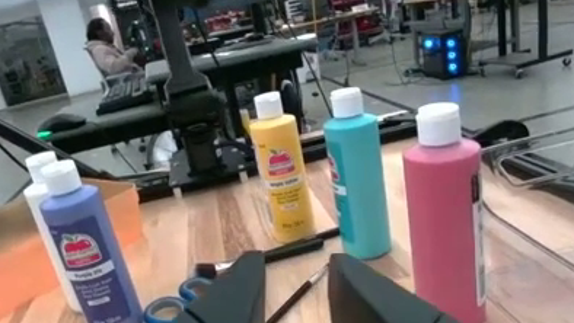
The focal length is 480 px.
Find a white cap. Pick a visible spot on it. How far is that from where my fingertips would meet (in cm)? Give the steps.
Where the fingertips would meet: at (299, 273), depth ≈ 10.9 cm
White cap: at (439, 115), depth ≈ 30.2 cm
Forward = object depth − fingertip depth = 30.2 − 10.9 = 19.3 cm
Right of the fingertips ≈ 10.8 cm
Down from the fingertips ≈ -6.8 cm
Total distance = √(forward² + right² + down²) = √(19.3² + 10.8² + (-6.8)²) = 23.1 cm
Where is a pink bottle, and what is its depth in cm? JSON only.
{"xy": [443, 159], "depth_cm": 29.9}
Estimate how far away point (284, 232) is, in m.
0.530
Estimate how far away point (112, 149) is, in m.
1.264
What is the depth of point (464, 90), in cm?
420.4
